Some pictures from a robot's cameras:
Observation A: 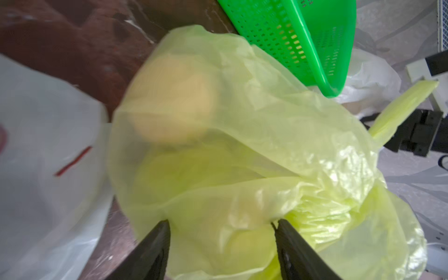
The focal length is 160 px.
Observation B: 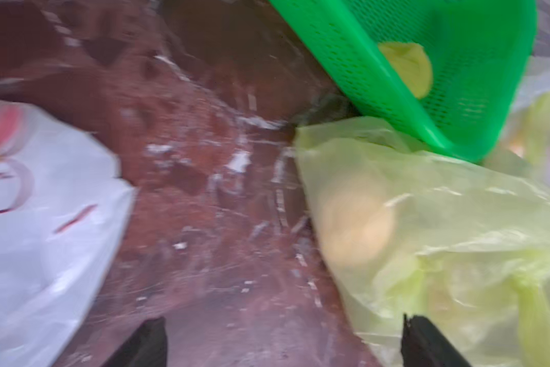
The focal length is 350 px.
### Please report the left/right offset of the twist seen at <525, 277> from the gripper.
7.3 in to the right, roughly.

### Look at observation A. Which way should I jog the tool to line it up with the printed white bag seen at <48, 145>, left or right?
The printed white bag seen at <48, 145>? left.

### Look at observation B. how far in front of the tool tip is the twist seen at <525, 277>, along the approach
Approx. 5.2 in.

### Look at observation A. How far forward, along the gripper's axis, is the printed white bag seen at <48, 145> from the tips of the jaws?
Something like 0.9 in.

